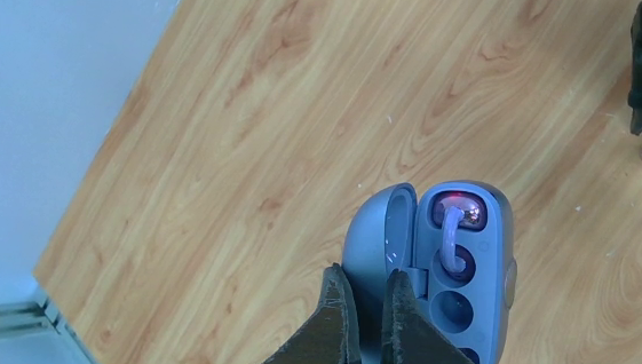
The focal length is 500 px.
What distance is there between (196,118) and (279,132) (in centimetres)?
11.0

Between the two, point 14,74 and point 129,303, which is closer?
point 14,74

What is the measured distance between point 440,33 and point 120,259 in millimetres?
429

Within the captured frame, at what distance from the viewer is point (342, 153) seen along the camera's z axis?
46.0 centimetres

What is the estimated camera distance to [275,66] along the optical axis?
508 mm

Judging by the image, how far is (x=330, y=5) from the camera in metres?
0.484

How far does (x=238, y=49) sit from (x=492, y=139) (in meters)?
0.282

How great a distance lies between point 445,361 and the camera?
7.8 cm

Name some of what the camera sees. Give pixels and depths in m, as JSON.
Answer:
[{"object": "open purple charging case", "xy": [470, 273], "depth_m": 0.137}]

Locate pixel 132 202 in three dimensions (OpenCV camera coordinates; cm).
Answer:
(-21.3, 2.4, 59.0)

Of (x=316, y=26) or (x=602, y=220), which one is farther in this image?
(x=316, y=26)

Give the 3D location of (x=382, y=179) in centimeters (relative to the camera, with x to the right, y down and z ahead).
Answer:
(5.5, -0.2, 43.6)

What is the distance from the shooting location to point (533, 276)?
362 millimetres

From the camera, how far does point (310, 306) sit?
45.9 centimetres

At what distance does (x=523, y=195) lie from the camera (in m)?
0.373

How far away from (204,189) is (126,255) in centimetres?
13.4

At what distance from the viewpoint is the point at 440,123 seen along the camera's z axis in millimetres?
415
